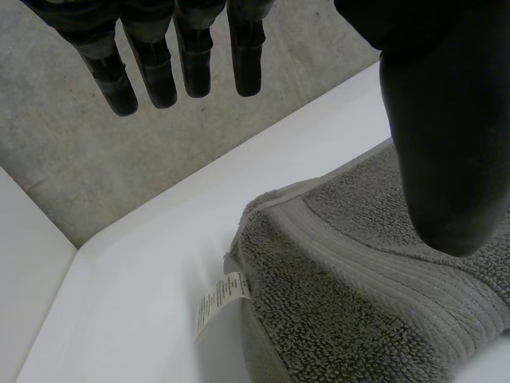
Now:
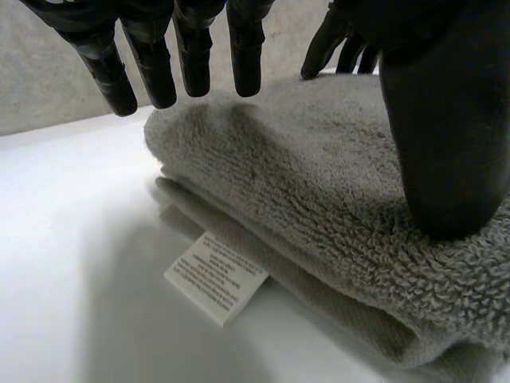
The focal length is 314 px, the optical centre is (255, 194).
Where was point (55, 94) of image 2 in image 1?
[262, 101]
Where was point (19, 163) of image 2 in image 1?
[298, 156]
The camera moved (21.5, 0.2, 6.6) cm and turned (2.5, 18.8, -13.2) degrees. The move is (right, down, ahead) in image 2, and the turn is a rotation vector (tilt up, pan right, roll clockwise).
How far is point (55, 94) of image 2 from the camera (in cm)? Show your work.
Same point in image 1: (262, 101)
Lens distortion: small
Corrected for the turn = (262, 101) rotated by (-2.5, -18.8, 13.2) degrees = (178, 105)
Disparity in x = 178 - 55 = 123 px
Pixels from centre = 178 - 255 = -77 px
Depth = (focal length × move right - pixels from centre × move ahead) / disparity = (314 × 21.5 - (-77) × 6.6) / 123 = (6751 - (-508.2)) / 123 = 7259.2 / 123 = 59.0 cm
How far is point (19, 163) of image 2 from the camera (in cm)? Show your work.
Same point in image 1: (298, 156)
Lens distortion: small
Corrected for the turn = (298, 156) rotated by (-2.5, -18.8, 13.2) degrees = (201, 169)
Disparity in x = 201 - 19 = 182 px
Pixels from centre = 201 - 255 = -54 px
Depth = (focal length × move right - pixels from centre × move ahead) / disparity = (314 × 21.5 - (-54) × 6.6) / 182 = (6751 - (-356.4)) / 182 = 7107.4 / 182 = 39.1 cm
